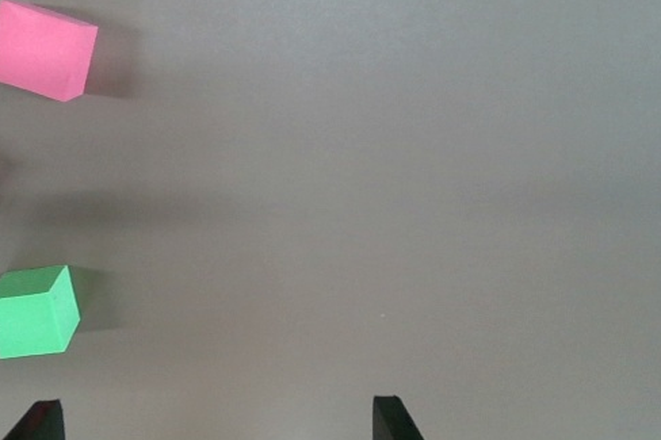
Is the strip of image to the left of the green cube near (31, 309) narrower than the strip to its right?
yes

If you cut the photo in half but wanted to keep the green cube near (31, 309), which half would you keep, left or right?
left

